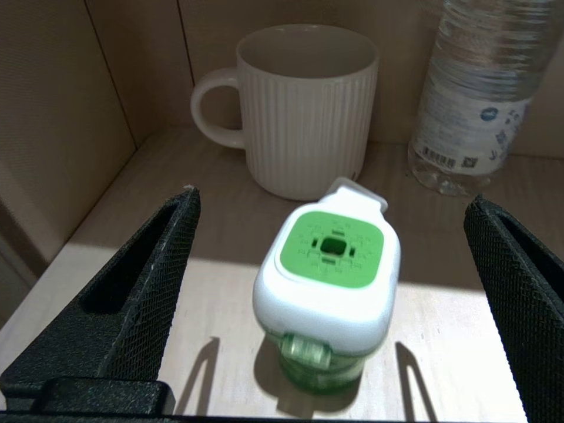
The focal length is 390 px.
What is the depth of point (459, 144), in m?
0.253
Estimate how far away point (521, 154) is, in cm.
32.3
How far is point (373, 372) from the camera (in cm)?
19.1
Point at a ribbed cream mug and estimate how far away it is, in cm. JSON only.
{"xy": [314, 53], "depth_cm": 27.2}
